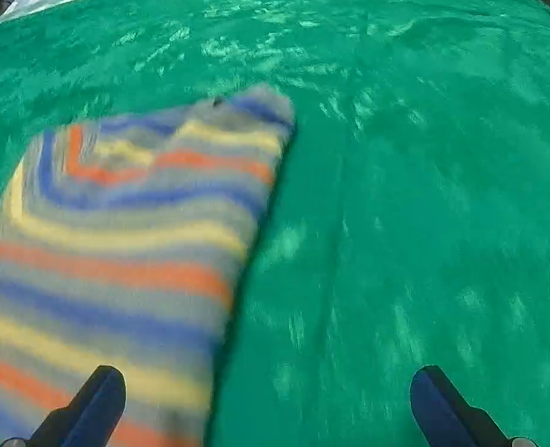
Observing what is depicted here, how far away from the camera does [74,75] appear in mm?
398

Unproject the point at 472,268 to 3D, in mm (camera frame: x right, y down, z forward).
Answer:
(107, 22, 178)

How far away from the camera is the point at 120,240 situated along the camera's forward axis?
180 mm

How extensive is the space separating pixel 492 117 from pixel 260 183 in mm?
209

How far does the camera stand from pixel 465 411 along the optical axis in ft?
0.261

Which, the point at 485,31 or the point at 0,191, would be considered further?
the point at 485,31

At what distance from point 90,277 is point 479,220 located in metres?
0.220

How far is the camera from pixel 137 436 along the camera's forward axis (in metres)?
0.123

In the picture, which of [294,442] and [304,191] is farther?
[304,191]

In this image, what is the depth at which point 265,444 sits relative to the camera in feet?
0.441

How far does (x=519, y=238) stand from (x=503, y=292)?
0.137 feet

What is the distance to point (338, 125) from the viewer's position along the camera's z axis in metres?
0.257

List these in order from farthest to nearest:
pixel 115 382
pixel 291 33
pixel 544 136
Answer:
pixel 291 33, pixel 544 136, pixel 115 382

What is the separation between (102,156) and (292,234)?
138 mm

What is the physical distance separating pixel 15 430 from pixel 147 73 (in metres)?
0.352

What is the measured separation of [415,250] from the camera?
188 millimetres

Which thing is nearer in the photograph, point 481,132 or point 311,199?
point 311,199

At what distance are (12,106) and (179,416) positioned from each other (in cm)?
46.6

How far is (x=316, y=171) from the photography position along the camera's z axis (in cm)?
22.8

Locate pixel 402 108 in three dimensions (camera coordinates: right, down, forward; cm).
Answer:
(10.0, -9.2, 26.8)

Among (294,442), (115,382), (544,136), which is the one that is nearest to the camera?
(115,382)

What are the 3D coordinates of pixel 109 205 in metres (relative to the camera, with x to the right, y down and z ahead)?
(-0.094, -0.012, 0.196)

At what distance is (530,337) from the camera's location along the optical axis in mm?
149
